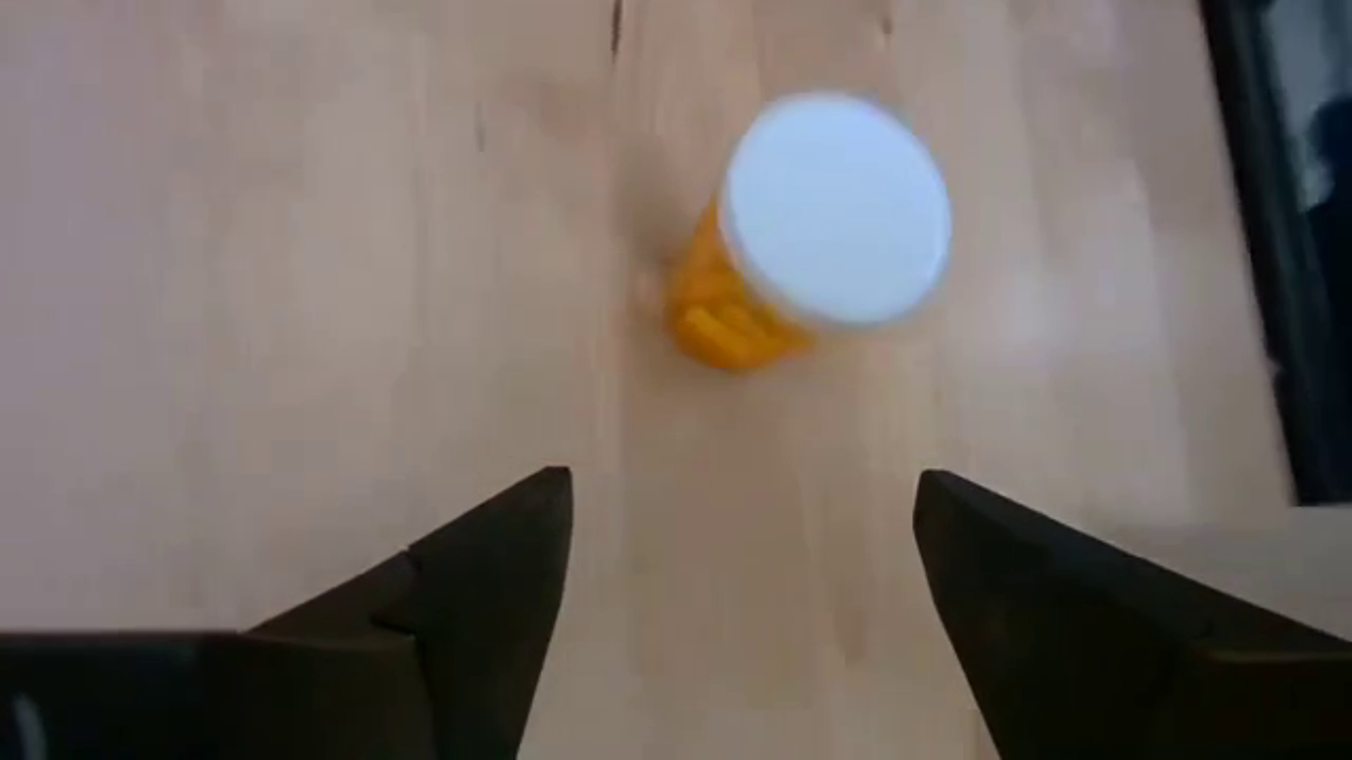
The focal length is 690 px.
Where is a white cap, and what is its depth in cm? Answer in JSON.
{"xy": [833, 214], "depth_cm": 13.5}
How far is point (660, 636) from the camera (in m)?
0.176
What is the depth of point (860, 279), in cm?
13.5
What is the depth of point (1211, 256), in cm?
25.2
